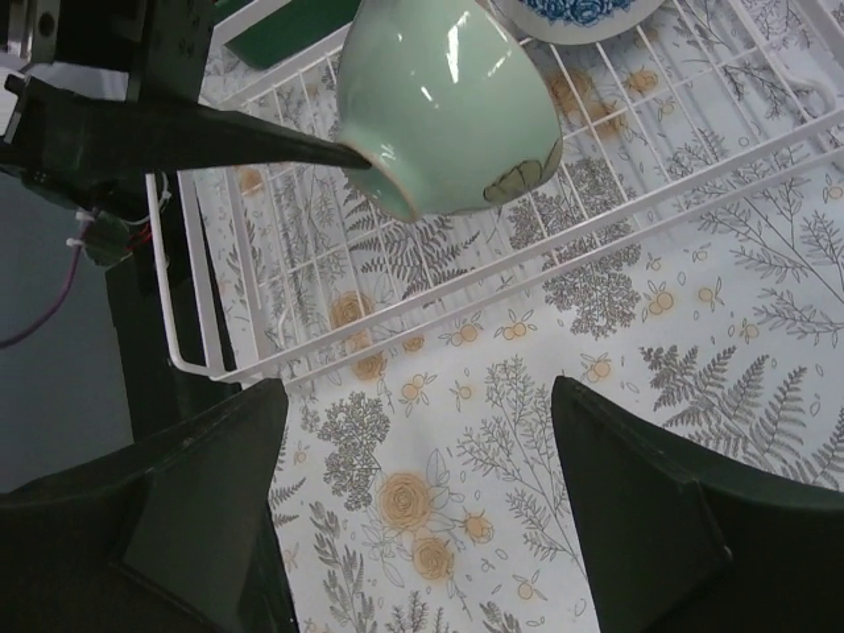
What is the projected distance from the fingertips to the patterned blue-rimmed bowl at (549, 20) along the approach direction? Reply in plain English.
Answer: For the fingertips to be even with the patterned blue-rimmed bowl at (549, 20), the arm must advance 28.7 centimetres.
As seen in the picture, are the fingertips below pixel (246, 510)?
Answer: No.
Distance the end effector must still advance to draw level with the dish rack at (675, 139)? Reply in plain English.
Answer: The forward distance from the fingertips along the gripper's axis to the dish rack at (675, 139) is 24.4 centimetres.
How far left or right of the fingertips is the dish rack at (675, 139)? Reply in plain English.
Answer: The TCP must translate sideways to align with the dish rack at (675, 139), by 17.5 centimetres to the right.
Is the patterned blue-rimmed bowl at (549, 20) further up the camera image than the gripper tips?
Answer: Yes.
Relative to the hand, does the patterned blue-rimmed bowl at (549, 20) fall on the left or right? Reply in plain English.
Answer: The side of the gripper that the patterned blue-rimmed bowl at (549, 20) is on is the right.
